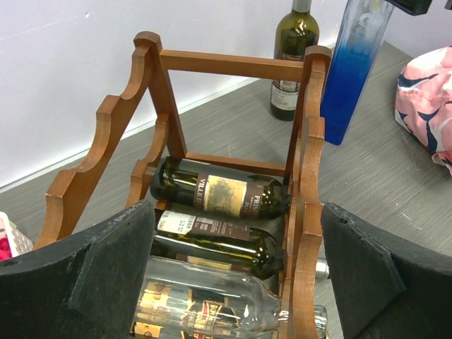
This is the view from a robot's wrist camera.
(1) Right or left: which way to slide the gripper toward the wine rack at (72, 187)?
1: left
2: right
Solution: 1
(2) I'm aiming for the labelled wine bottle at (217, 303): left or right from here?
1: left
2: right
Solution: 1
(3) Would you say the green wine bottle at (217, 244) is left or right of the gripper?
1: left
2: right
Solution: 1
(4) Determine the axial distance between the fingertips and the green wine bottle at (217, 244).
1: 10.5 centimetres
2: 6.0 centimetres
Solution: 1
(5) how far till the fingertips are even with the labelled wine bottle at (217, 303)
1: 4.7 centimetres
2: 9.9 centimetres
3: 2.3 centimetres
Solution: 3
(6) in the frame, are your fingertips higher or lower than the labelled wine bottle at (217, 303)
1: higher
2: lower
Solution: 1
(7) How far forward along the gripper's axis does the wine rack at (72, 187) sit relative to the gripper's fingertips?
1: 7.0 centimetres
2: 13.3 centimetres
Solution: 1
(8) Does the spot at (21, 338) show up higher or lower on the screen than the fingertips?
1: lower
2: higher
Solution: 1
